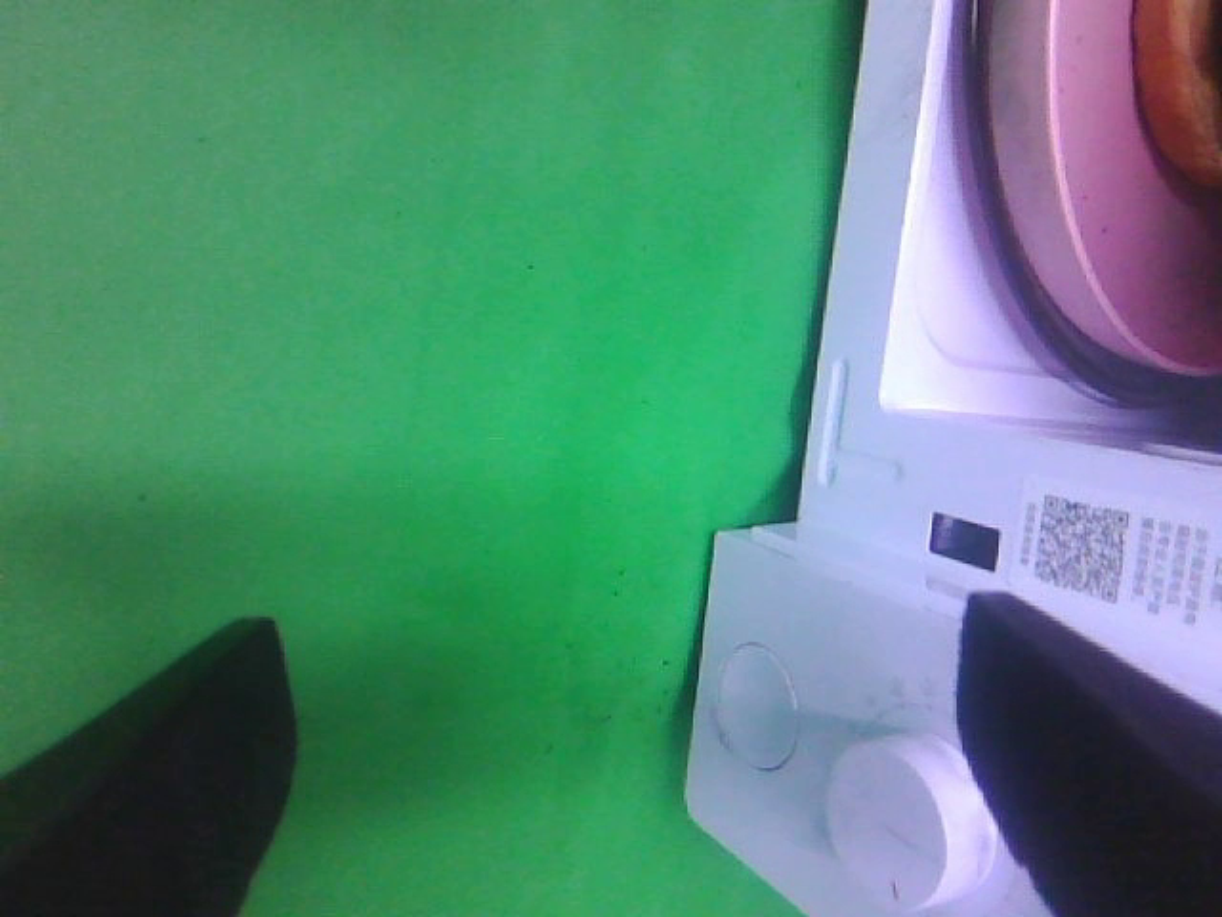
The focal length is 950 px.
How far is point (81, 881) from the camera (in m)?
0.08
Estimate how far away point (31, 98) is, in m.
0.21
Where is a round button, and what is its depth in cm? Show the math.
Location: (755, 703)
Opposite edges: (757, 644), (757, 768)
Span in the image = 768 − 644 = 124 px
Physical span ≈ 3.5 cm
Depth = focal length × physical span / span in the image = 950 × 3.5 / 124 = 26.8 cm
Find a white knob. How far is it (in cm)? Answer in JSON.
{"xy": [915, 812], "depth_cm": 21.3}
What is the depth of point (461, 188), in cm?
26.2
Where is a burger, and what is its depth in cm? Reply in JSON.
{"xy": [1184, 75], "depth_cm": 28.9}
